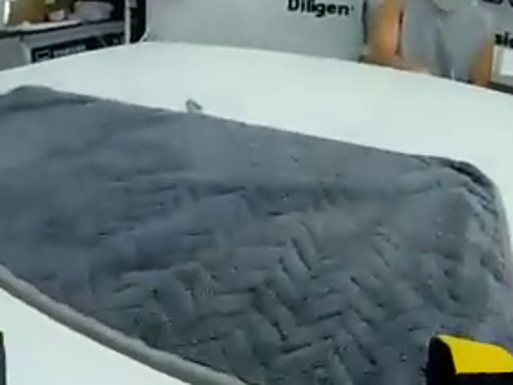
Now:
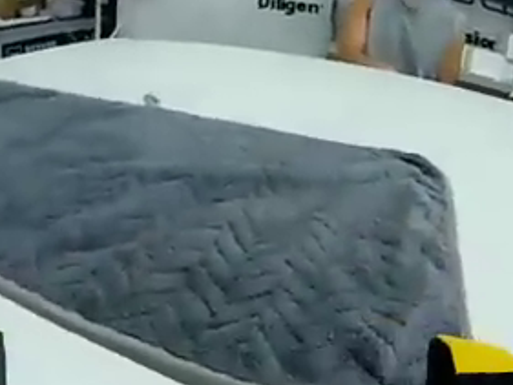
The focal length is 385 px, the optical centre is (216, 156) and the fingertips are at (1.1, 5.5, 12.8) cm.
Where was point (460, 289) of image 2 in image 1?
out of view
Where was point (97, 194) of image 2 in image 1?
[148, 209]
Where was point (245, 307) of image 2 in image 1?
[317, 329]
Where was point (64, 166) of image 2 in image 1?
[112, 179]
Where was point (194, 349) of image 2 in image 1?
[268, 376]
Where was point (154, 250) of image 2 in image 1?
[217, 270]
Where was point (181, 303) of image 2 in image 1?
[250, 326]
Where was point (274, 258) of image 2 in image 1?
[340, 275]
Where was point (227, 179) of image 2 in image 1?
[282, 192]
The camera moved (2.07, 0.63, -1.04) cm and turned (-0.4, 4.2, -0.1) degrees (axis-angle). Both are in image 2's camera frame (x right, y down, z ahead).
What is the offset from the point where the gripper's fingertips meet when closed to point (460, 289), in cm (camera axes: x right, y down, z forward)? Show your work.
Match in image 1: out of view, so can't triangulate
Depth ~ 18.6 cm
Right of the camera ~ 14.6 cm
Down from the camera ~ 7.9 cm
Offset = (right, down, depth) - fingertips = (14.6, 7.9, 18.6) - (1.1, 5.5, 12.8) = (13.5, 2.4, 5.8) cm
Would closing now pinch that exact spot? no
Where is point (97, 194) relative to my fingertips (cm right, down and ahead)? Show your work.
Match in image 1: (148, 209)
Lens distortion: too large to triangulate
Depth ~ 27.1 cm
Right of the camera ~ -8.7 cm
Down from the camera ~ 2.8 cm
Offset = (right, down, depth) - fingertips = (-8.7, 2.8, 27.1) - (1.1, 5.5, 12.8) = (-9.8, -2.7, 14.3) cm
Would closing now pinch that exact spot? no
